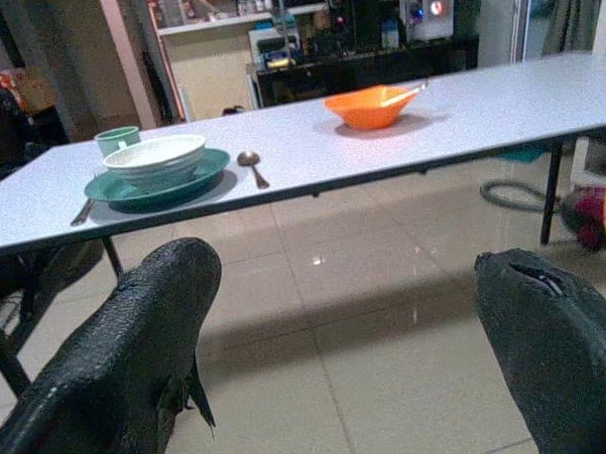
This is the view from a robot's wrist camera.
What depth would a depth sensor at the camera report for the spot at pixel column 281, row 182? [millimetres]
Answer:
About 623 mm
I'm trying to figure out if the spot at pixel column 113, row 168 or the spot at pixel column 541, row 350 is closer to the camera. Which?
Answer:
The spot at pixel column 541, row 350
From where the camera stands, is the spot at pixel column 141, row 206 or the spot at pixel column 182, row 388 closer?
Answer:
The spot at pixel column 182, row 388
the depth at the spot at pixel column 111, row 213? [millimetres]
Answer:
About 616 mm
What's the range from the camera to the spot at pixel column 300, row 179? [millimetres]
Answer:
About 619 mm
